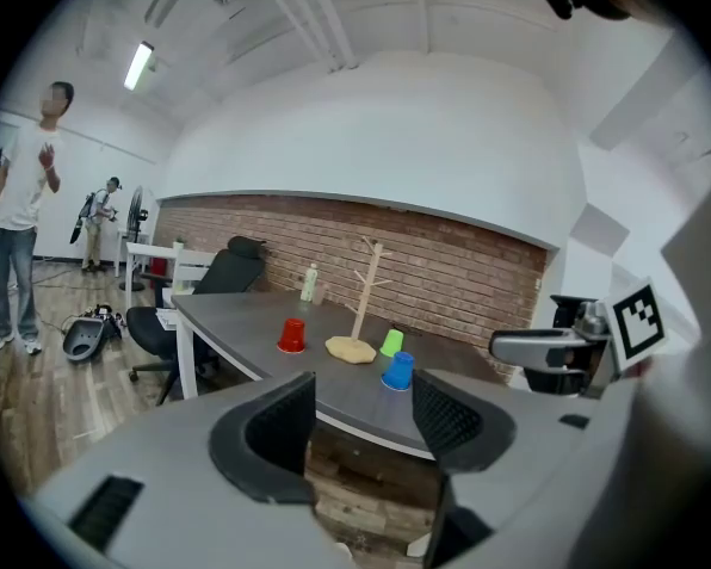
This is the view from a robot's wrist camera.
Camera distance of the spot at pixel 290,173 in cm?
115.9 centimetres
Let me know whether the spot at pixel 315,341 is farther from the camera than 30 centimetres. Yes or no?
yes
Camera distance of the spot at pixel 453,402 in cm?
6.7 centimetres
Estimate the distance from the camera to the spot at pixel 202,255. Report lengths in cm.
123.0 centimetres
